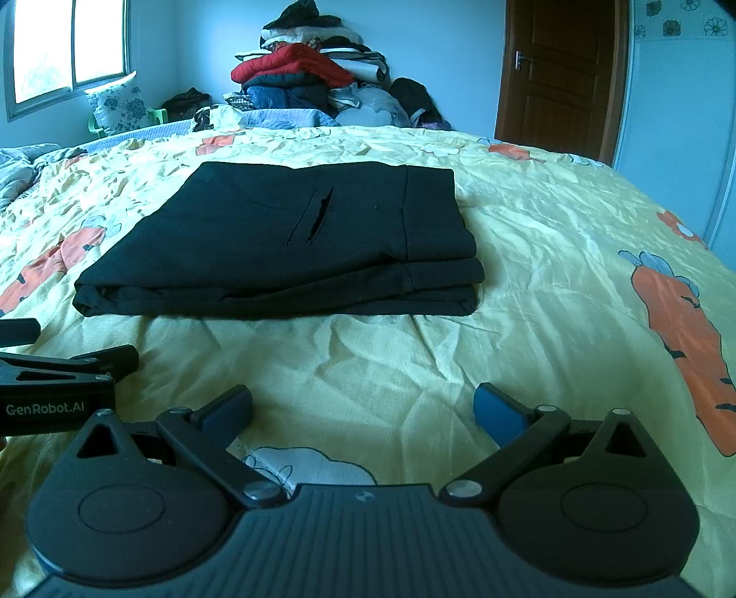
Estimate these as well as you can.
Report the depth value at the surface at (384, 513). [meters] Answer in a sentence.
It's 0.05 metres away.
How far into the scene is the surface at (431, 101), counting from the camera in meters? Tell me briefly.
Roughly 2.04 metres from the viewpoint.
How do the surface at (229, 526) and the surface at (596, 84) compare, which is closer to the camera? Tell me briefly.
The surface at (229, 526), by the look of it.
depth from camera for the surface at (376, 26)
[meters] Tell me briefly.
1.84 metres.
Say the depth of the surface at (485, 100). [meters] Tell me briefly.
Maybe 2.03 metres.
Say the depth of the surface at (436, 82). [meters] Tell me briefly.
Approximately 2.02 metres.
